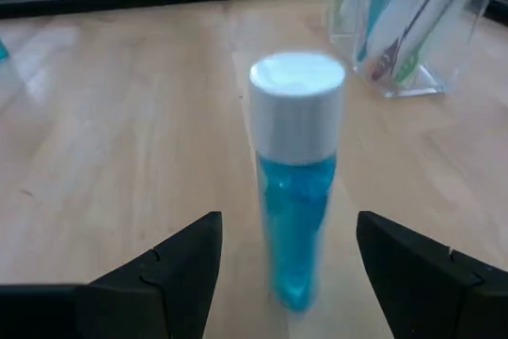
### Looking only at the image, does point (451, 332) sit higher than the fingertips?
no

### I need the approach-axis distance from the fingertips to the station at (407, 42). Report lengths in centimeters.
13.2 cm

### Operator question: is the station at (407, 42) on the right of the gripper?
yes

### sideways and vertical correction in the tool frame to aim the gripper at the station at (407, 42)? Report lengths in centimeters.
right 9.2 cm; up 6.5 cm

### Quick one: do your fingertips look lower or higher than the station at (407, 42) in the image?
lower

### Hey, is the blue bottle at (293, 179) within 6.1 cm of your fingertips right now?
yes

